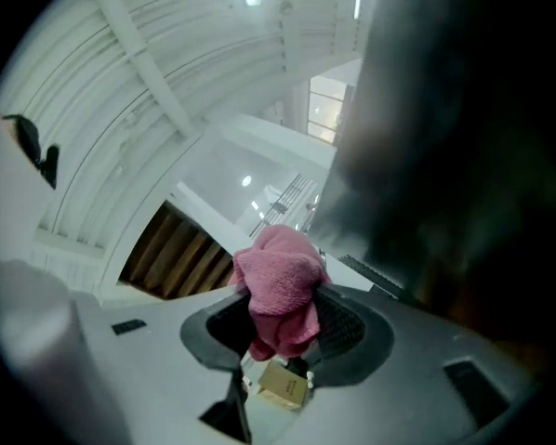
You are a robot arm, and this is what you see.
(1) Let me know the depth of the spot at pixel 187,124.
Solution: 109.6 cm
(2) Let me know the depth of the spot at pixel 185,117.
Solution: 102.8 cm
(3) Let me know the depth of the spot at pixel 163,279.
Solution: 173.9 cm
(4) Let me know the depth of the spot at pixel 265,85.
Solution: 151.2 cm
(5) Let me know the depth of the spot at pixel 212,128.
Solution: 135.9 cm
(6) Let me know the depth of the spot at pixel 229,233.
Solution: 116.3 cm
